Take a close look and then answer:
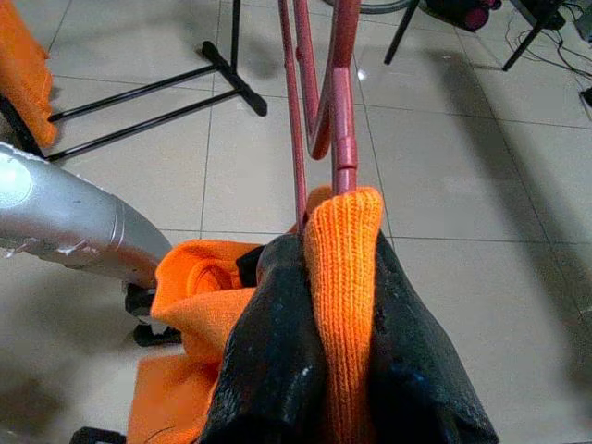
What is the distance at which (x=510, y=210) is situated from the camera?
1.138 metres

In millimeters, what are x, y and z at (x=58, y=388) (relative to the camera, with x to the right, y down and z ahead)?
(-504, 359, 786)

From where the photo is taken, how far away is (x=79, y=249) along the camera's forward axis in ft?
1.266

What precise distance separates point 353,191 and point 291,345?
0.089 feet

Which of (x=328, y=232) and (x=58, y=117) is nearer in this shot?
(x=328, y=232)

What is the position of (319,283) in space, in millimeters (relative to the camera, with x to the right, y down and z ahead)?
(4, 11, 62)

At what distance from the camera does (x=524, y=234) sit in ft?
3.596

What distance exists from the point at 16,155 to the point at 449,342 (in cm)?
38.7

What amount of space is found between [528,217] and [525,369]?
464mm

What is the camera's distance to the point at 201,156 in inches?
44.20

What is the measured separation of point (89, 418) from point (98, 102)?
901 mm

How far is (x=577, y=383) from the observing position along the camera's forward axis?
902 mm

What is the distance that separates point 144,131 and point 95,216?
2.771 feet

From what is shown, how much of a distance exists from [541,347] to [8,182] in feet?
3.677

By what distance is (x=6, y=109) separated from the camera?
0.986 m

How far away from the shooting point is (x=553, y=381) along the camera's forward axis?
35.29 inches

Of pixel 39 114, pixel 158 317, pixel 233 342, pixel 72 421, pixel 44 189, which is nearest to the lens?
pixel 233 342

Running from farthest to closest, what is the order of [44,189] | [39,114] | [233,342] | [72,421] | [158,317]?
1. [39,114]
2. [72,421]
3. [44,189]
4. [158,317]
5. [233,342]

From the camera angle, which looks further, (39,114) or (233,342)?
(39,114)

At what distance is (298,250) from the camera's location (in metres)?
0.076

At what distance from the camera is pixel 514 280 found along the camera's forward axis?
1.011 meters

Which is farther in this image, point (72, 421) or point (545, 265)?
point (545, 265)

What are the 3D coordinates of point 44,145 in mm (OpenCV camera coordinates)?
(-725, -216, 1062)
